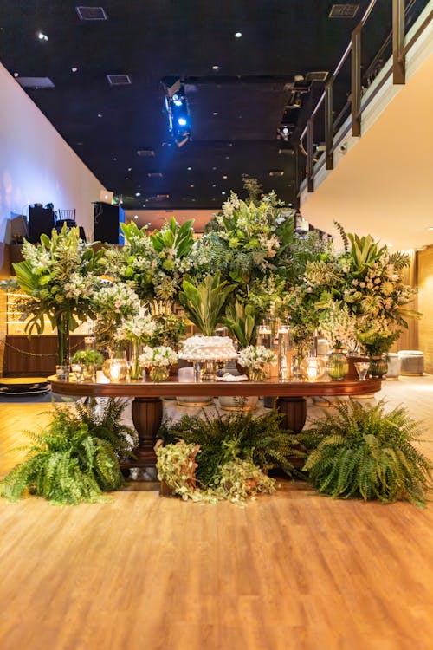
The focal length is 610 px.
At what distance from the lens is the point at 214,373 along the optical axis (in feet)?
14.6

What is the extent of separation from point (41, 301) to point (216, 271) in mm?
1411

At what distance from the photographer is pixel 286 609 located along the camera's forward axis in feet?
9.07

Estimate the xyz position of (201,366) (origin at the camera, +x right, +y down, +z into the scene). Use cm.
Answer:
(-11, 30, 448)

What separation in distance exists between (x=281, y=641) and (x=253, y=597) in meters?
0.39

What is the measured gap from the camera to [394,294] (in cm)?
468

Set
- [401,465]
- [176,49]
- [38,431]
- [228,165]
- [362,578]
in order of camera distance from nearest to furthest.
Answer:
1. [362,578]
2. [401,465]
3. [38,431]
4. [176,49]
5. [228,165]

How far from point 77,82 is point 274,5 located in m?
4.03

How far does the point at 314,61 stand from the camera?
29.5ft

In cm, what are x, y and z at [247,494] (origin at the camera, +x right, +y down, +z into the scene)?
(22, 122, 441)

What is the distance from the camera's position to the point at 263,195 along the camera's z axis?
16.5 feet

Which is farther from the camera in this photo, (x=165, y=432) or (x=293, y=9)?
(x=293, y=9)

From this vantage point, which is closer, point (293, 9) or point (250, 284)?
point (250, 284)

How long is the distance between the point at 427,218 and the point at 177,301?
24.6 feet

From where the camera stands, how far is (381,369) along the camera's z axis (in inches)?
189

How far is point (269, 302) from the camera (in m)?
4.76

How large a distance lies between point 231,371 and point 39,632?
286 cm

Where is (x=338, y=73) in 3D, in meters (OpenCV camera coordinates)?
(1.55, -3.21, 7.81)

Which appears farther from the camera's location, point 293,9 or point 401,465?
point 293,9

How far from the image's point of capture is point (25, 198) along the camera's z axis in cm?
1220

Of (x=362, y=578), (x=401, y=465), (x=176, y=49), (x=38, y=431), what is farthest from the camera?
(x=176, y=49)

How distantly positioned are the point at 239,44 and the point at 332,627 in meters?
7.83

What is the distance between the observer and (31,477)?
4.50 metres
